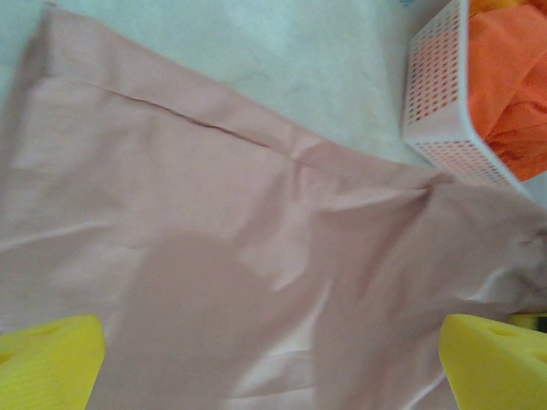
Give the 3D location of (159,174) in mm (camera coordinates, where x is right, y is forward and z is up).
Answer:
(-84, 258, 24)

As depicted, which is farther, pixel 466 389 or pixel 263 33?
pixel 263 33

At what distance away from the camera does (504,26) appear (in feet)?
1.335

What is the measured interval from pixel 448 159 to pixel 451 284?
0.747 feet

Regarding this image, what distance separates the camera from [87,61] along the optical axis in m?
0.236

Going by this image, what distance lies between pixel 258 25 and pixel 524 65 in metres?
0.317

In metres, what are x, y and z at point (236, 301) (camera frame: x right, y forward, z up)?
(-0.028, 0.286, -0.081)

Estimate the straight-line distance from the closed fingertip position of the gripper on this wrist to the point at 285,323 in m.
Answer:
0.233

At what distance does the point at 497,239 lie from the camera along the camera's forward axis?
309mm

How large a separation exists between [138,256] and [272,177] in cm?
15.0

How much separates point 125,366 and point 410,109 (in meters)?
0.464

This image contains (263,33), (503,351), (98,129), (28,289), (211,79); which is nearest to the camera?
(503,351)

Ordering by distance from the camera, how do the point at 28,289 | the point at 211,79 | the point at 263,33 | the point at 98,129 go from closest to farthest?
1. the point at 28,289
2. the point at 98,129
3. the point at 211,79
4. the point at 263,33

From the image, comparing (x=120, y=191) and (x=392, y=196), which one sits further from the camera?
(x=392, y=196)

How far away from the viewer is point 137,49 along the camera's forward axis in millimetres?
259

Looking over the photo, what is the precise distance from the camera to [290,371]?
307 mm

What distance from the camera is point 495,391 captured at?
0.238 ft

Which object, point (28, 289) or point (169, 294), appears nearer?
point (28, 289)

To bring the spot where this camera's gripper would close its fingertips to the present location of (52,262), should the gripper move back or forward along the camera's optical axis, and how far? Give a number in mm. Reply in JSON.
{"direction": "forward", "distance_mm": 115}

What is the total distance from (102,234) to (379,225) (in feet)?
0.906

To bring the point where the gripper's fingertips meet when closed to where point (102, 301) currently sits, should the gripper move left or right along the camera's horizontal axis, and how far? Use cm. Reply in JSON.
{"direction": "left", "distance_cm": 11.2}

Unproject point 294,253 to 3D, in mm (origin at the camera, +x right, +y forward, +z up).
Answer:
(26, 339, -48)

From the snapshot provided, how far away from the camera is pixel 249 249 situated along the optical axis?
30.6 centimetres

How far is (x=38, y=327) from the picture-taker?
8.1 centimetres

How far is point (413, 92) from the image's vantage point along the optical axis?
48.3 cm

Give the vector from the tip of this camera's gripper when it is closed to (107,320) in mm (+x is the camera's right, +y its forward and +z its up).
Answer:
(-109, 130, -41)

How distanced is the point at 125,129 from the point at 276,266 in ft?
0.587
